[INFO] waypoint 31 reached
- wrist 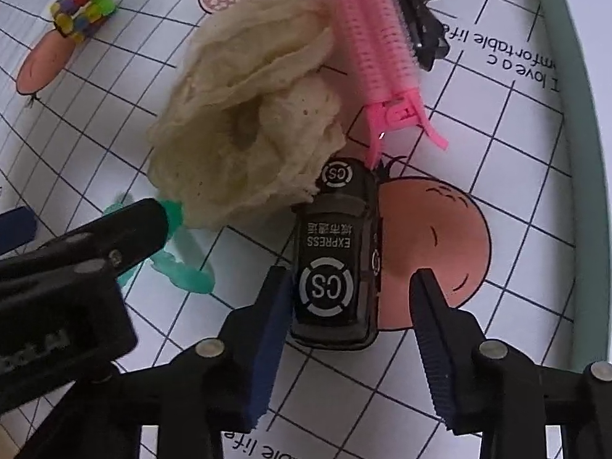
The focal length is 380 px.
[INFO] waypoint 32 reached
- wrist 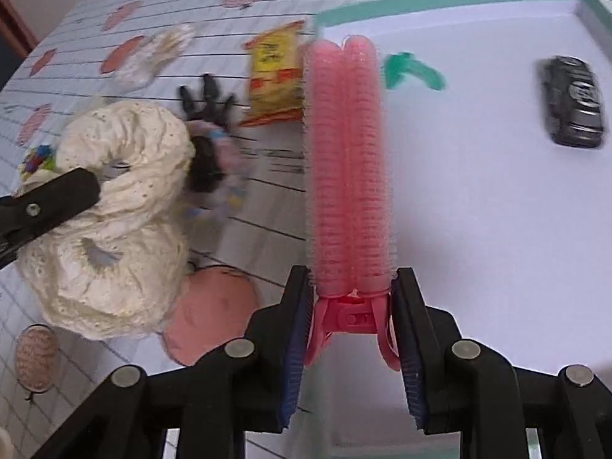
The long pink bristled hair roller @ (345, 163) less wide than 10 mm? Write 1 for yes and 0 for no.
0
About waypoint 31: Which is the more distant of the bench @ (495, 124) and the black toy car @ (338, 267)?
the bench
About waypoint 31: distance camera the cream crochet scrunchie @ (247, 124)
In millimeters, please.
144 mm
